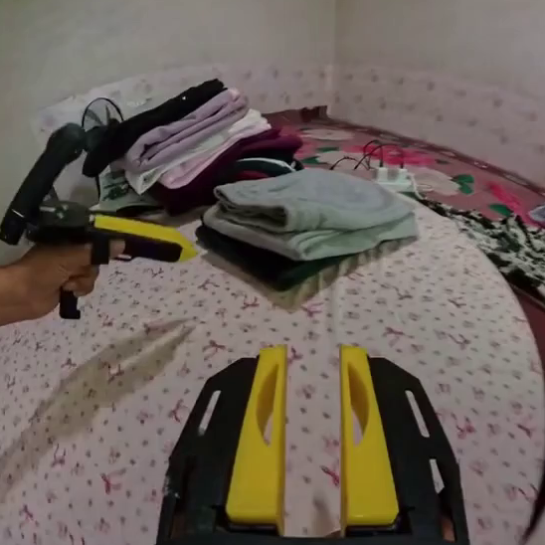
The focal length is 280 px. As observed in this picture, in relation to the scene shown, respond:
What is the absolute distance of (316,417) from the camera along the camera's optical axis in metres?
0.265

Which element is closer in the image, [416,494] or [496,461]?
[416,494]

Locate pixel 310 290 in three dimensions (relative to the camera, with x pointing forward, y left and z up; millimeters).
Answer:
(436, -60, -28)

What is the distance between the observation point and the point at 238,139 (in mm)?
666

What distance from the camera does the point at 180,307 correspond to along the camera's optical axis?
434mm

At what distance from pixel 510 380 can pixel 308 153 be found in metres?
1.683

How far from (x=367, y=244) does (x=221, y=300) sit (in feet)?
0.899

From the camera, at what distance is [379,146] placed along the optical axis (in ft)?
5.975

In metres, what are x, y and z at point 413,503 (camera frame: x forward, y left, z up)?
(0.044, -0.033, -0.053)

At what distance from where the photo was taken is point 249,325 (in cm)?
38.7

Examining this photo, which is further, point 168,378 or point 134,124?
point 134,124

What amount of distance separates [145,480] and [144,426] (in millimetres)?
66

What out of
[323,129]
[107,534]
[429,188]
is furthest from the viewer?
[323,129]

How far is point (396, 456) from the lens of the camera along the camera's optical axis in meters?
0.058

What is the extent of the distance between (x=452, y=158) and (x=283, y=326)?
6.617ft

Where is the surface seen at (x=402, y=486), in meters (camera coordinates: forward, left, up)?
(0.049, -0.032, -0.051)

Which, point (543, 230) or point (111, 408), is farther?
point (543, 230)

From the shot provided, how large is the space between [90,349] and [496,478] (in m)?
0.577

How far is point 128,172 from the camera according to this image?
668 millimetres

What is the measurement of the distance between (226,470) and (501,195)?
1.692 meters

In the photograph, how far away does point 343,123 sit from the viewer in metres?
2.774

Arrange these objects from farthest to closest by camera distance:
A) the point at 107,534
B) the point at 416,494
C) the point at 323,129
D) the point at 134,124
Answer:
1. the point at 323,129
2. the point at 134,124
3. the point at 107,534
4. the point at 416,494

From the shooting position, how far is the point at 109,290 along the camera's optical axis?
501mm
